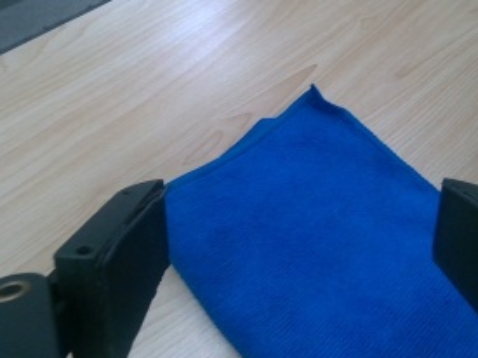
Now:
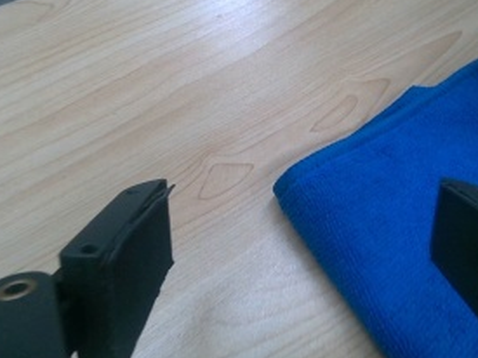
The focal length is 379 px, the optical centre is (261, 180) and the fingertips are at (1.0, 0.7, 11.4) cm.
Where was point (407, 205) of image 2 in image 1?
[248, 216]
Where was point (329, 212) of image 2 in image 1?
[172, 229]
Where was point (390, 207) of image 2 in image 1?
[231, 219]
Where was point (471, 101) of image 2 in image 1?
[305, 126]
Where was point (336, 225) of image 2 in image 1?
[177, 238]
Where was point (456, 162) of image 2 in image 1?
[294, 176]
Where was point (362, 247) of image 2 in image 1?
[198, 253]
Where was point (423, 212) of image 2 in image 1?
[263, 220]
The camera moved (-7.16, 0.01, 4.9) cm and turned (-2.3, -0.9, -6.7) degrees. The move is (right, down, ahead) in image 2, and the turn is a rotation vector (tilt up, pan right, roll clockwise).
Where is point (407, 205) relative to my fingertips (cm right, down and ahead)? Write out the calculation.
In image 1: (248, 216)
Lens distortion: small
Without the rotation = (248, 216) rotated by (2.3, 0.9, 6.7) degrees = (251, 199)
Parallax in x = 251 - 407 = -156 px
Pixels from centre = 251 - 261 = -10 px
Depth = (focal length * move right - pixels from centre * move ahead) / parallax = (379 * (-7.16) - (-10) * 4.9) / (-156) = (-2713.64 - (-49)) / (-156) = -2664.64 / (-156) = 17.1 cm
Right of the camera = (x - centre x) * depth / focal length = (407 - 261) * 17.1 / 379 = 6.6 cm
Down from the camera = (y - centre y) * depth / focal length = (205 - 180) * 17.1 / 379 = 1.1 cm
Offset = (right, down, depth) - fingertips = (6.6, 1.1, 17.1) - (1.0, 0.7, 11.4) = (5.6, 0.4, 5.7) cm
Is that point where the fingertips would close? no
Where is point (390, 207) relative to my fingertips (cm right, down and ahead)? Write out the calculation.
In image 1: (231, 219)
Lens distortion: small
Without the rotation = (231, 219) rotated by (2.3, 0.9, 6.7) degrees = (234, 200)
Parallax in x = 234 - 390 = -156 px
Pixels from centre = 234 - 261 = -27 px
Depth = (focal length * move right - pixels from centre * move ahead) / parallax = (379 * (-7.16) - (-27) * 4.9) / (-156) = (-2713.64 - (-132.3)) / (-156) = -2581.34 / (-156) = 16.5 cm
Right of the camera = (x - centre x) * depth / focal length = (390 - 261) * 16.5 / 379 = 5.6 cm
Down from the camera = (y - centre y) * depth / focal length = (207 - 180) * 16.5 / 379 = 1.2 cm
Offset = (right, down, depth) - fingertips = (5.6, 1.2, 16.5) - (1.0, 0.7, 11.4) = (4.6, 0.5, 5.1) cm
Is that point where the fingertips would close? no
